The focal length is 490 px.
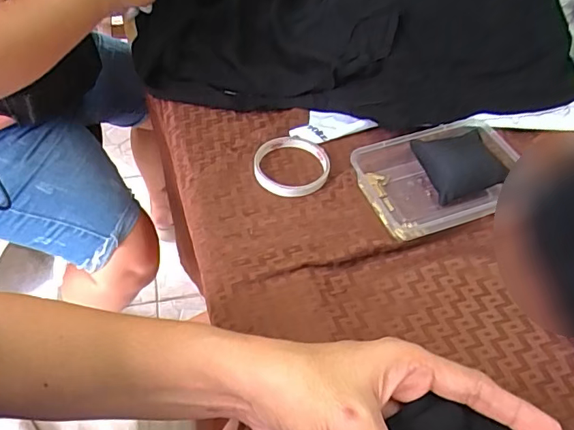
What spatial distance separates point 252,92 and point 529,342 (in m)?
0.428

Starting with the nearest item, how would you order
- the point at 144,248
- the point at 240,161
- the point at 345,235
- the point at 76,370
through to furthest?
the point at 76,370, the point at 345,235, the point at 240,161, the point at 144,248

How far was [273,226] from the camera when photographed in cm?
50.5

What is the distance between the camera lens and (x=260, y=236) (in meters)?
0.496

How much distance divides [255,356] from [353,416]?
56mm

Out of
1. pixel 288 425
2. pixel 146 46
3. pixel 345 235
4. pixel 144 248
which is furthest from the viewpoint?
pixel 144 248

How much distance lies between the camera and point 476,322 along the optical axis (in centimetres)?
47.1

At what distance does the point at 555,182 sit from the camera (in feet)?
2.007

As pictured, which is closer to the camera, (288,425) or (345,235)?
(288,425)

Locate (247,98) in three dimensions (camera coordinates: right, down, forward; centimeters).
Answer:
(-5.1, -15.1, 62.7)

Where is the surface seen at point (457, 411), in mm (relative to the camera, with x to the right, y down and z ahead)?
(90, 105, 260)

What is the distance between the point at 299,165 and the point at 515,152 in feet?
0.856

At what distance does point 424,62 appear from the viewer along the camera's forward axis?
2.001ft

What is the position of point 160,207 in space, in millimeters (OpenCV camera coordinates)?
(-317, -18, 1204)

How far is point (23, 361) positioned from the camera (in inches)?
11.35

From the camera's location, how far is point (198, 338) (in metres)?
0.263

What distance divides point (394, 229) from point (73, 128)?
1.873 ft

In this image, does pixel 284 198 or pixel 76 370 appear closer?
pixel 76 370

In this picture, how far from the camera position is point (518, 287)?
679 mm

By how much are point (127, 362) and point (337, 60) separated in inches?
18.81

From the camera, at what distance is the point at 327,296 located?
475 mm

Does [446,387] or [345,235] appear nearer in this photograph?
[446,387]

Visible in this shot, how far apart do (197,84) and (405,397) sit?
1.591ft
